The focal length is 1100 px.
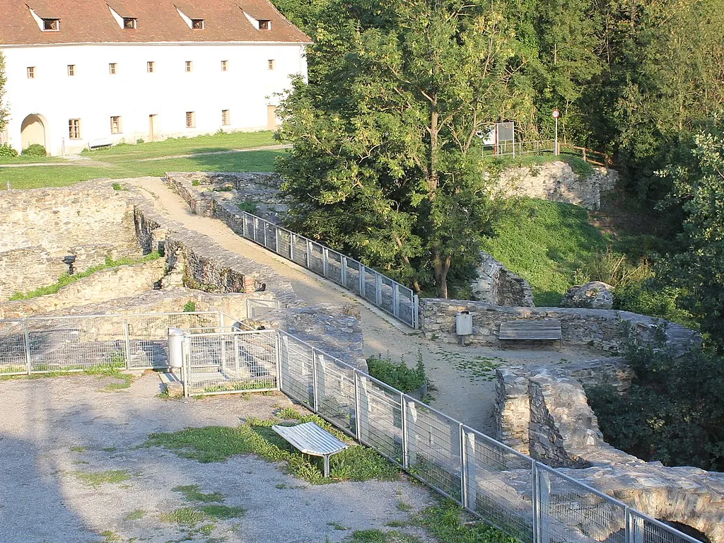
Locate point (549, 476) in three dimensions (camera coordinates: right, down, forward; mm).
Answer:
(1713, 1882, 10253)

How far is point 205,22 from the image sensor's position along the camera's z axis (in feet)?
170

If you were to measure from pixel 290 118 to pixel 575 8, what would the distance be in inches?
881

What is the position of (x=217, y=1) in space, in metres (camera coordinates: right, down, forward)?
(-7.10, -13.27, 53.67)

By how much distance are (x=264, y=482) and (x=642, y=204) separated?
3663cm

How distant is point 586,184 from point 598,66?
6.49m

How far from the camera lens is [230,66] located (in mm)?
52079

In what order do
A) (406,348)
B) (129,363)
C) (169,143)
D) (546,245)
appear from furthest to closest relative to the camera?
(169,143) → (546,245) → (406,348) → (129,363)

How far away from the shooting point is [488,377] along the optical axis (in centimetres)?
2078

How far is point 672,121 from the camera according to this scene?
44.7 m

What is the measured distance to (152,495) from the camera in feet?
40.2

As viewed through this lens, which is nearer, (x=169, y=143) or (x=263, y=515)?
(x=263, y=515)

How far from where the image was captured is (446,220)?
26291mm

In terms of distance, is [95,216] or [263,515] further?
[95,216]

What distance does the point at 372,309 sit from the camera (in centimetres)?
2421

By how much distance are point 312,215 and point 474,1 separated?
22.5ft

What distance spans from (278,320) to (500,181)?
26244 mm

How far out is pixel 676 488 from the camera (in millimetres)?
12651

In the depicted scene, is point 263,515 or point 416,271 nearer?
point 263,515

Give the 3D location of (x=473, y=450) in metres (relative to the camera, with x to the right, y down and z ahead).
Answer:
(1.14, 1.82, 11.40)

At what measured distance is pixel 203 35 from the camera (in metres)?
51.1

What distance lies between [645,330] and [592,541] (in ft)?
38.3

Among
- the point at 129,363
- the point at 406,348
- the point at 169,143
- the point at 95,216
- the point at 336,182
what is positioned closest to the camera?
the point at 129,363
